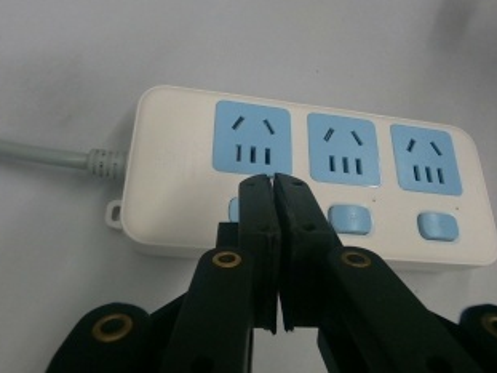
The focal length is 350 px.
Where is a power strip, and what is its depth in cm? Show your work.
Pixel: (389, 170)
Endpoints: (128, 169), (484, 188)
Apparent size = √((484 − 128)² + (188 − 169)²) = 357 px
Real size ≈ 16.3 cm
Depth = focal length × real size / apparent size = 350 × 16.3 / 357 = 16.0 cm
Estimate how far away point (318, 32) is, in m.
0.220
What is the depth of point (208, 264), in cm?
6.9
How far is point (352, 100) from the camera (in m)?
0.206
